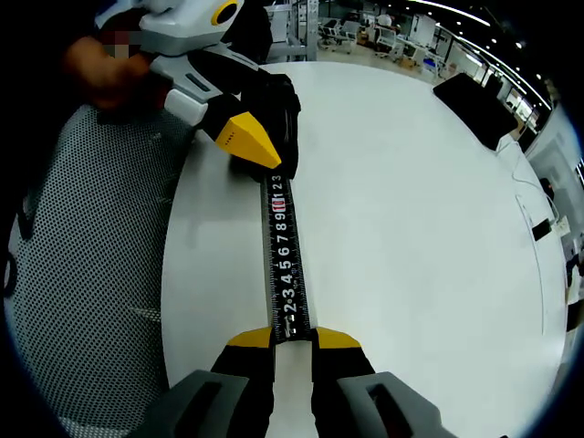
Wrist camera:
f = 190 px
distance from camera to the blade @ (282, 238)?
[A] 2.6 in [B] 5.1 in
B

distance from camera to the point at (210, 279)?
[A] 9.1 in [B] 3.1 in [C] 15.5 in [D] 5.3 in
D

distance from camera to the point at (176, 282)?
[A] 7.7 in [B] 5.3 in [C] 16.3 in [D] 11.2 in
B

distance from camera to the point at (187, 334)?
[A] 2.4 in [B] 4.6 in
B

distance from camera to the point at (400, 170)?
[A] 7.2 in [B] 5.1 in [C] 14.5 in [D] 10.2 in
A

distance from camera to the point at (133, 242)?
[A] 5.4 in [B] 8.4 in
A

